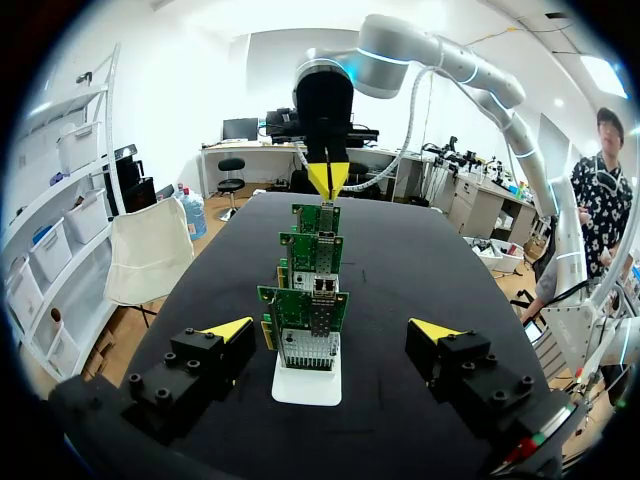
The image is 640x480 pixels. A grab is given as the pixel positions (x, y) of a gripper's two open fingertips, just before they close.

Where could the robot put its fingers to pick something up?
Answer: [[250, 300], [355, 310]]

